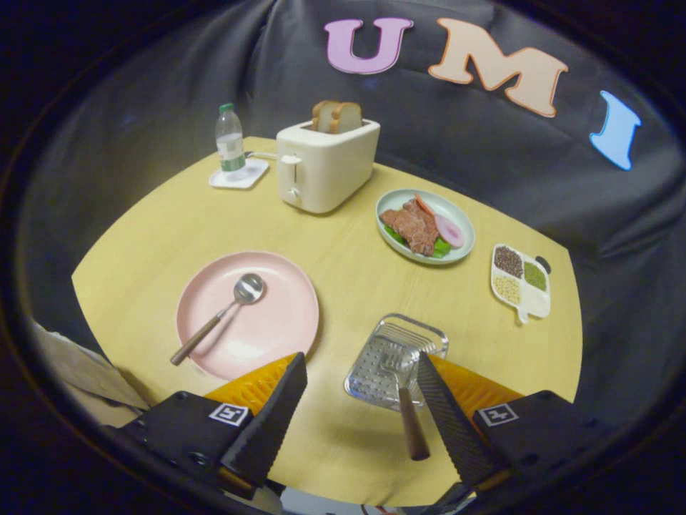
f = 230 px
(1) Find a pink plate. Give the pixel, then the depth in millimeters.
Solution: [279, 322], 293 mm
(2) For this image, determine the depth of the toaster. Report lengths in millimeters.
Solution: About 349 mm
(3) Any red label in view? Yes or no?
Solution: No
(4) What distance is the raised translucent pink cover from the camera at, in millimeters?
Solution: No raised translucent pink cover in view
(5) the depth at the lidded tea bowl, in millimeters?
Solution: Lidded tea bowl not visible
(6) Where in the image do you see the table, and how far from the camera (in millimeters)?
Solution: [365, 236], 411 mm
